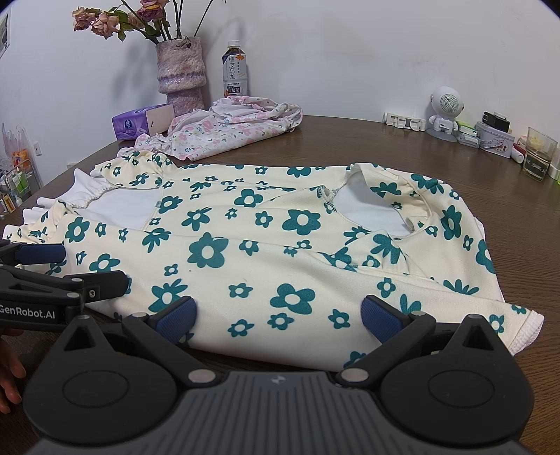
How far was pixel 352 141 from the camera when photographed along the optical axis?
1.413ft

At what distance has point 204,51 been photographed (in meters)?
0.583

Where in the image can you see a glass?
[541, 152]

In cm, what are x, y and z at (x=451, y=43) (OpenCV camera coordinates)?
(42.1, -47.4, 40.2)

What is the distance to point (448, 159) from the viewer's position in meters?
0.390

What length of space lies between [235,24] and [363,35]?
332 millimetres

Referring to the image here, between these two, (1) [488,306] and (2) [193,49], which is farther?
(2) [193,49]

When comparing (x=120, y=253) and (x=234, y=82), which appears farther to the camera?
(x=234, y=82)

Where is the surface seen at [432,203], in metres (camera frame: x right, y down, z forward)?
(0.145, -0.031, 0.218)

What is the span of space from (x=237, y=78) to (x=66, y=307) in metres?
0.631

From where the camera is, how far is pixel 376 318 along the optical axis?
114 mm

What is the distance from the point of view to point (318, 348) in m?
0.128

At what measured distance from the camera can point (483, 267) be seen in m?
0.148

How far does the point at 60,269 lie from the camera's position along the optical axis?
7.14 inches

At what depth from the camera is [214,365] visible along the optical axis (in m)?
0.130

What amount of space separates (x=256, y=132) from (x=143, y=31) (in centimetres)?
47.5

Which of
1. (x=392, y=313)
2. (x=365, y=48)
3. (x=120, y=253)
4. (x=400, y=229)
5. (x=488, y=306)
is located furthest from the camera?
(x=365, y=48)

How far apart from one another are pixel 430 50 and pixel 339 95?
280 mm
